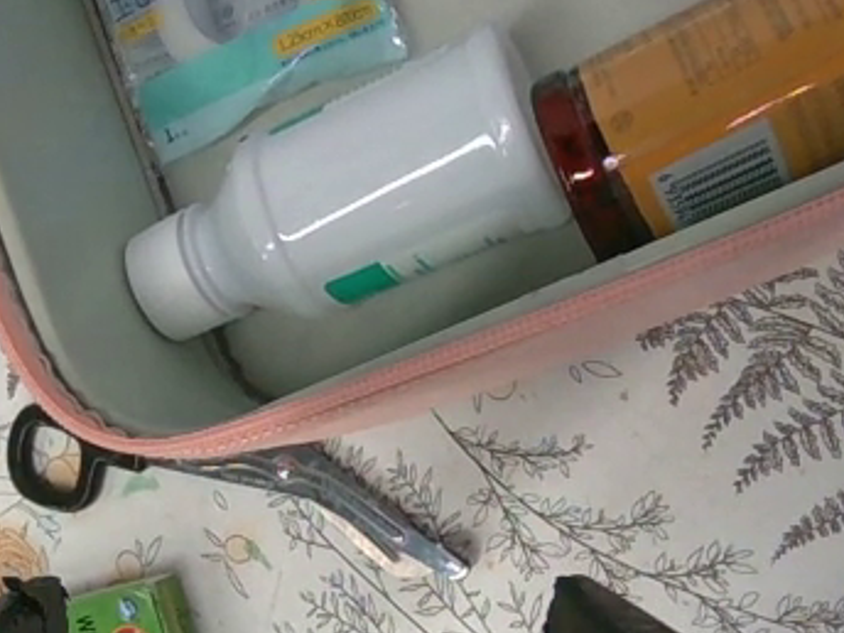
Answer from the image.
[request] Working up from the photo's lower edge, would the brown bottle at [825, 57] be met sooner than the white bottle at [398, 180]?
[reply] No.
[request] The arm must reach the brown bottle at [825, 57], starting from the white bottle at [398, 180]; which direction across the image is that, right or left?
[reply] Right.
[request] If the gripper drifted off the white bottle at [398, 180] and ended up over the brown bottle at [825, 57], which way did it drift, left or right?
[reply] Right.
